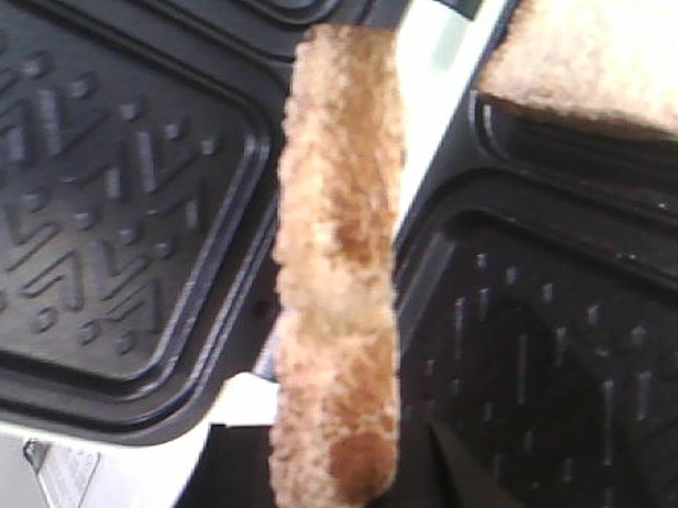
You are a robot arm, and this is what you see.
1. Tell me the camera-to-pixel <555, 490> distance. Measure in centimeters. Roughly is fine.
Close to 17 centimetres.
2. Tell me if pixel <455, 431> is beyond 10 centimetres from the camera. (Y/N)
Y
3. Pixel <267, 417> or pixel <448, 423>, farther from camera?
Pixel <267, 417> is the more distant one.
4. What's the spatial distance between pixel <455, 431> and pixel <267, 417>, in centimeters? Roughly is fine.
I'd say 8 centimetres.
